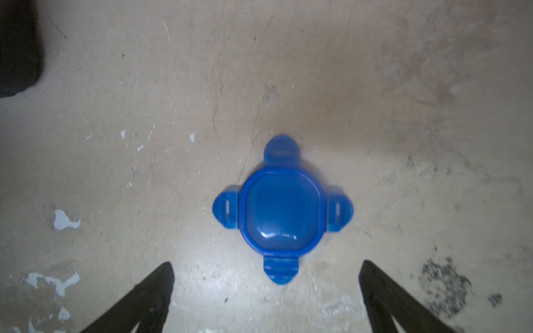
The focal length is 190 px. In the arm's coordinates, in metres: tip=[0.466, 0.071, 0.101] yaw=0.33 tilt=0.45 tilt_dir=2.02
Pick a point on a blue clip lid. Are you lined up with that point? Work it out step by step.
Blue clip lid: at (282, 211)
Where the gripper would land: (271, 221)
Gap right in the image ≈ 0.011 m
Gap up in the image ≈ 0.009 m
Image right, in the arm's axes = (cos(yaw), sin(yaw)) = (cos(0.33), sin(0.33)) = (0.946, 0.324)
Image up, in the arm's axes = (-sin(yaw), cos(yaw)) = (-0.324, 0.946)
Move = gap right × image right + gap up × image up = 0.011 × (0.946, 0.324) + 0.009 × (-0.324, 0.946) = (0.007, 0.012) m
Goal = tip + move = (0.466, 0.071) + (0.007, 0.012) = (0.473, 0.083) m
Distance to move = √(0.007² + 0.012²) = 0.014 m
Lined up (within 0.02 m)? 0.014 < 0.02, so yes
